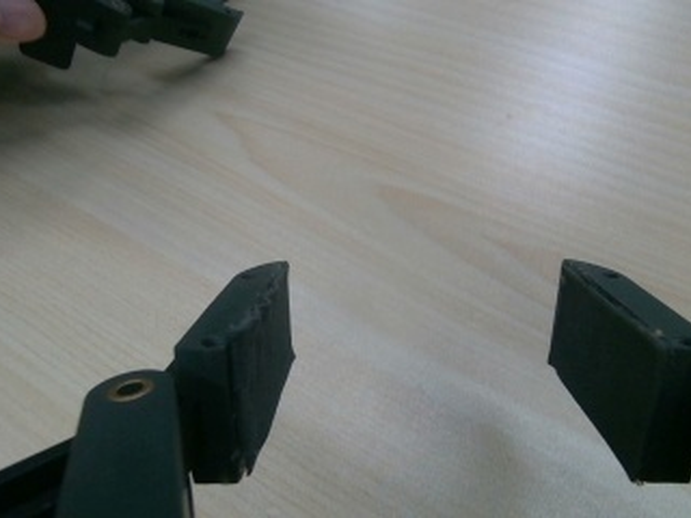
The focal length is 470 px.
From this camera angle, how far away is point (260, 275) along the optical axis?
9.3 cm

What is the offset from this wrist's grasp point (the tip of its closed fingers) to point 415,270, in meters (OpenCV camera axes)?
(0.008, -0.002, 0.055)

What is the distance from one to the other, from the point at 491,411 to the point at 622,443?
0.222 feet

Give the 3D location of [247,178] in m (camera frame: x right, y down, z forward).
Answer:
(-0.040, -0.033, 0.196)

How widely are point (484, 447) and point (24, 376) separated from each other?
0.471 ft

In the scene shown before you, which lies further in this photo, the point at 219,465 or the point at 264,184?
the point at 264,184

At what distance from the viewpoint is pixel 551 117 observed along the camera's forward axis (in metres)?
0.21

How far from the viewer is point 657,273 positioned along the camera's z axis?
0.525 feet

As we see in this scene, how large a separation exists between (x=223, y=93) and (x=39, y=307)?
4.76 inches

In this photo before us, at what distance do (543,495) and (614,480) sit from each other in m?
0.02

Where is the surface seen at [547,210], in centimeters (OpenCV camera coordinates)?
(7.9, -1.9, 17.8)

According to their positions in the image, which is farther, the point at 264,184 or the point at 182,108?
the point at 182,108

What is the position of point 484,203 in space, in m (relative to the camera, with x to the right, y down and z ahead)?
(0.055, -0.022, 0.181)

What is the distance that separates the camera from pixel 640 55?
227 mm

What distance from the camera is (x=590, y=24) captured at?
0.799 feet

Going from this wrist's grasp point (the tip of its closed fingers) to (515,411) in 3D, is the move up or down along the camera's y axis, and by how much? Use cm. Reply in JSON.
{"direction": "down", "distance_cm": 4.0}

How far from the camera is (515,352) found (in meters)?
0.15

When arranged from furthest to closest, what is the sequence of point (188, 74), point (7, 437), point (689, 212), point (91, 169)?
point (188, 74), point (91, 169), point (689, 212), point (7, 437)

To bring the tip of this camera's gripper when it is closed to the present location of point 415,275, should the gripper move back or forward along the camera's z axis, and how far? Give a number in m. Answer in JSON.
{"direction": "forward", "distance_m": 0.054}

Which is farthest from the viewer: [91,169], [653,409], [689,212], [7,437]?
[91,169]

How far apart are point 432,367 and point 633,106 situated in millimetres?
161

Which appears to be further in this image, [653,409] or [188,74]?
[188,74]

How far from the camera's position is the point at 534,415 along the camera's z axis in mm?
137

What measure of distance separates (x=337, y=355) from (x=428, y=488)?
0.156ft

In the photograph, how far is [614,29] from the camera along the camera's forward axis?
0.788 ft

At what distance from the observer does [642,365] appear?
0.222 ft

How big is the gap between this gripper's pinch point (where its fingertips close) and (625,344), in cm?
4.9
